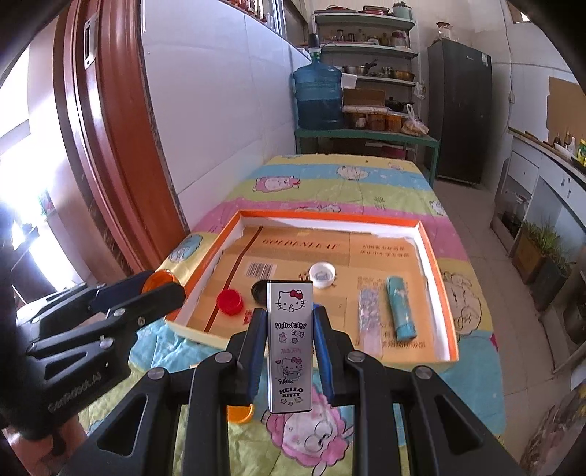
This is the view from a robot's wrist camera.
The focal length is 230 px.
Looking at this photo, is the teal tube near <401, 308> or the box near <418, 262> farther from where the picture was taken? The box.
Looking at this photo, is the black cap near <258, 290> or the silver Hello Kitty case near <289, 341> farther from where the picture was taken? The black cap.
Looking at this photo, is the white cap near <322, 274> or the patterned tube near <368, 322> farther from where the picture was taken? The white cap.
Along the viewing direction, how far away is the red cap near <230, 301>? 24.9 centimeters.
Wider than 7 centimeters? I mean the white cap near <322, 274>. No.
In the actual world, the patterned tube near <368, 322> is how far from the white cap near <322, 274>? 8.5 centimeters.
